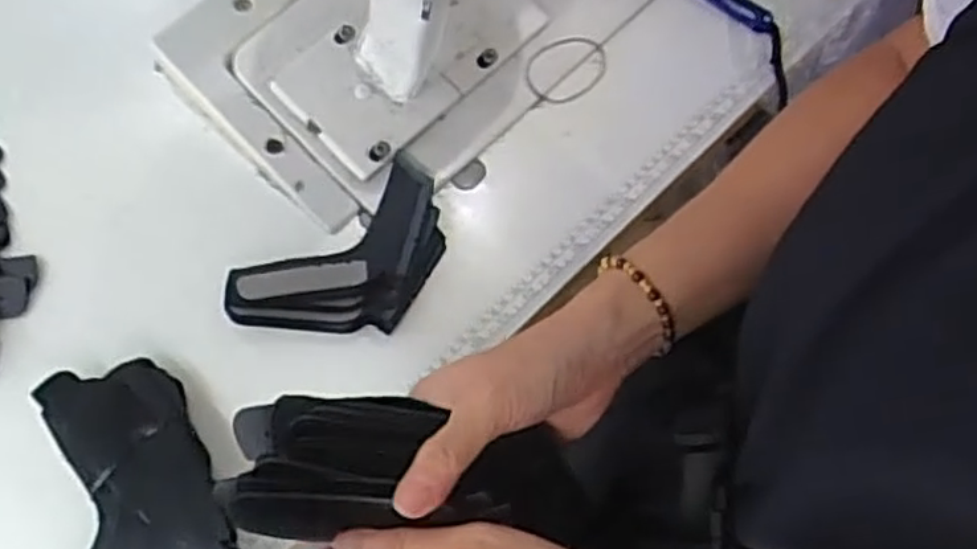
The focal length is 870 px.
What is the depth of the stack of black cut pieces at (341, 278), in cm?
60.9
